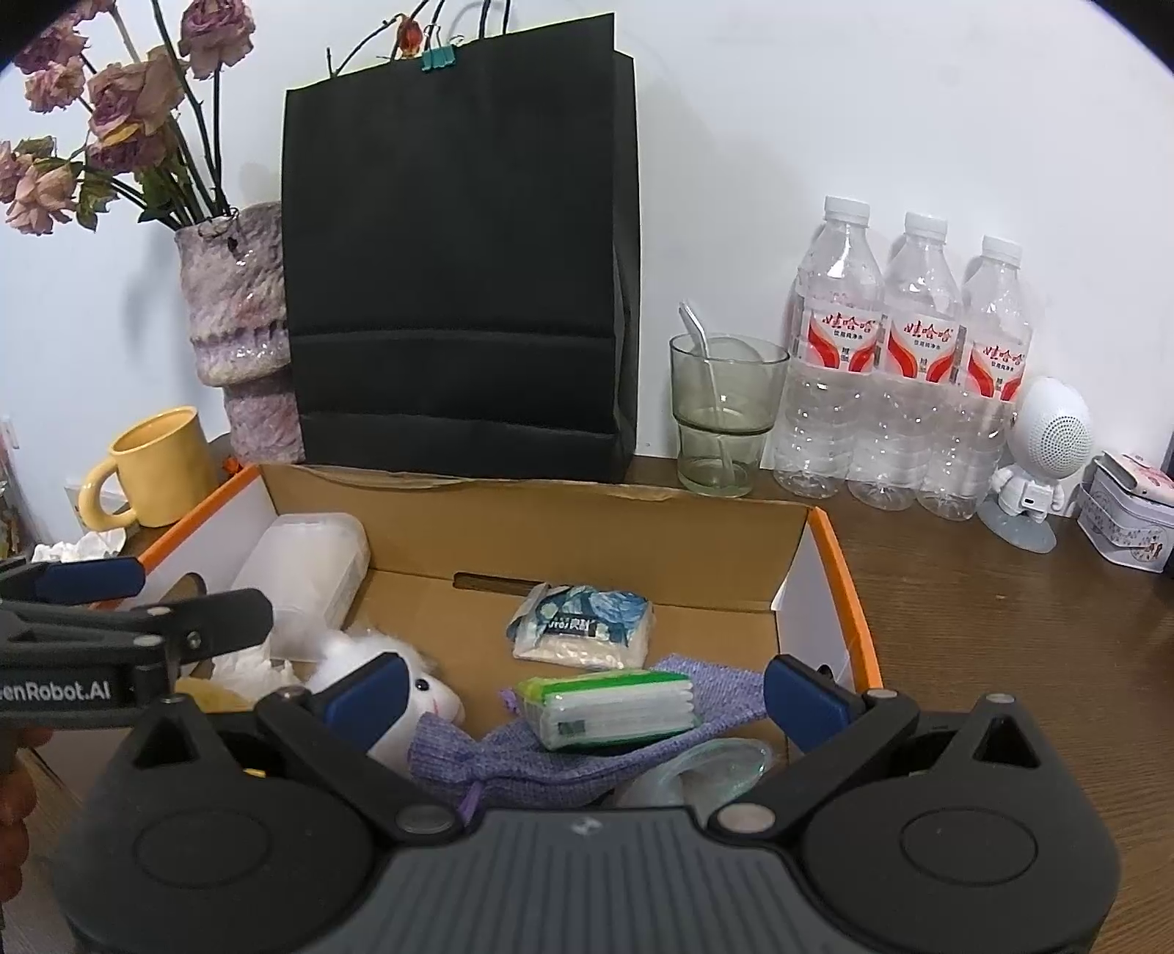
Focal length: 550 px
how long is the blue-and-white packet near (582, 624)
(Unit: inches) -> 2.7 in
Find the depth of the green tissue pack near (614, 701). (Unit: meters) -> 0.161 m
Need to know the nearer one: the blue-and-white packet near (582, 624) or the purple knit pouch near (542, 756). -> The purple knit pouch
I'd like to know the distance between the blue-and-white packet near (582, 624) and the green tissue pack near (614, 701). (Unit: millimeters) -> 99 mm
